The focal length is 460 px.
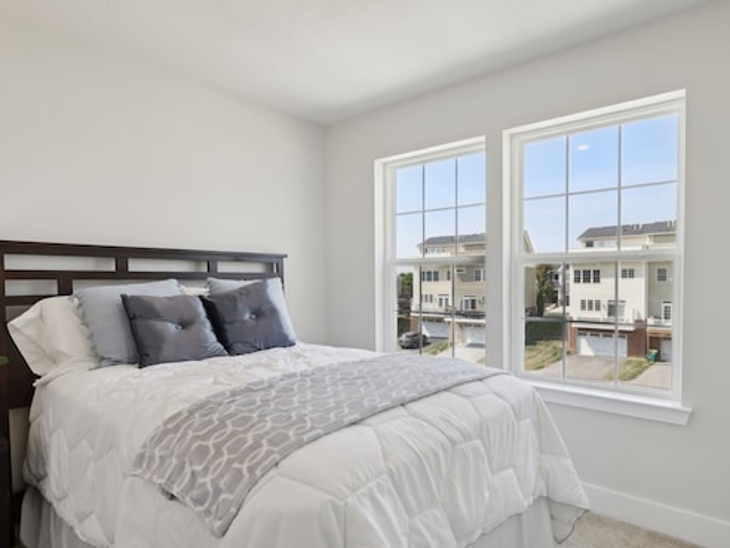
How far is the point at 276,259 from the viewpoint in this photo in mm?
3430

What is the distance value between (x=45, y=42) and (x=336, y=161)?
199cm

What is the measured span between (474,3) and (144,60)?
191 centimetres

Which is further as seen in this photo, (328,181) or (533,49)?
(328,181)

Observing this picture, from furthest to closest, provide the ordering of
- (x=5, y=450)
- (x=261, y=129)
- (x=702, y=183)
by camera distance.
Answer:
1. (x=261, y=129)
2. (x=702, y=183)
3. (x=5, y=450)

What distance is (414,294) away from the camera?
350 cm

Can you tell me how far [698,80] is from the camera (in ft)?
7.17

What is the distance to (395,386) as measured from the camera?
163 cm

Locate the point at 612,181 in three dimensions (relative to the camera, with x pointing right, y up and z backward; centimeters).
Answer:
(138, 51, -256)

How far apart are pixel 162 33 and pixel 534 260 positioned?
7.98ft

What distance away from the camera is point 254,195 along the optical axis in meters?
3.41

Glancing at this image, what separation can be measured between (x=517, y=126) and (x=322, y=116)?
5.15 feet

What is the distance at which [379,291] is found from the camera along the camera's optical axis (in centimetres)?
361

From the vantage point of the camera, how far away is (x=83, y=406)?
5.80 ft

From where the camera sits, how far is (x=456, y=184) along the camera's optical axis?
10.7 feet

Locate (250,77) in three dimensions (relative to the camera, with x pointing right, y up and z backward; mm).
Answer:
(-728, 1245, -3022)

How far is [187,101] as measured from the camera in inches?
119

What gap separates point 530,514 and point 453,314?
163cm

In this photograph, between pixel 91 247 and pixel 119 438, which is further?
pixel 91 247

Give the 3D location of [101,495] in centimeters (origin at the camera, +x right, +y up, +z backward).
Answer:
(-87, -74, -154)

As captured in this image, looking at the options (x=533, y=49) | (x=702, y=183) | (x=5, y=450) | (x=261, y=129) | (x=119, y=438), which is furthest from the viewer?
(x=261, y=129)

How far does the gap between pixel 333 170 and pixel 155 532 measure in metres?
3.07
